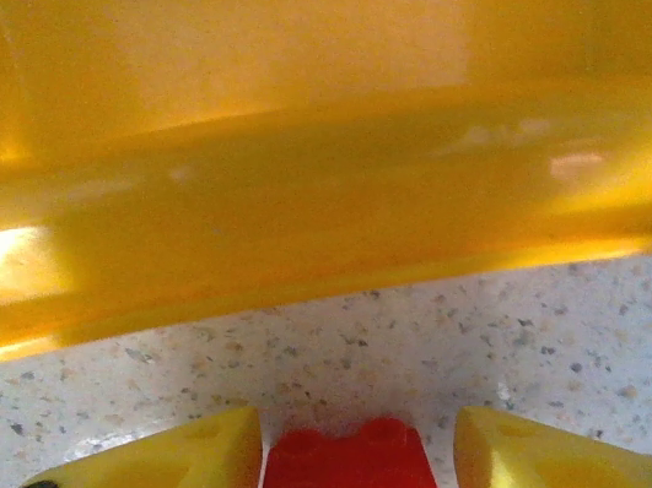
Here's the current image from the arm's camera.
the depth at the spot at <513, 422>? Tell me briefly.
Around 7.9 centimetres.
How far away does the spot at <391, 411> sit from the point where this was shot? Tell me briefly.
9.9 centimetres.
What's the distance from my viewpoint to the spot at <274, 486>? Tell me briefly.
Maybe 8.1 centimetres.
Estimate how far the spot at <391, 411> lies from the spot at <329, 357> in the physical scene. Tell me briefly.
Looks like 1.8 centimetres.
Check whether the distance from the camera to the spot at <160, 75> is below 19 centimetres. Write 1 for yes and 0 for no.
1
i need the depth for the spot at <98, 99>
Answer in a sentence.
It's roughly 8.4 centimetres from the lens.
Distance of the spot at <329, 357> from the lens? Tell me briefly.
Roughly 9.6 centimetres.
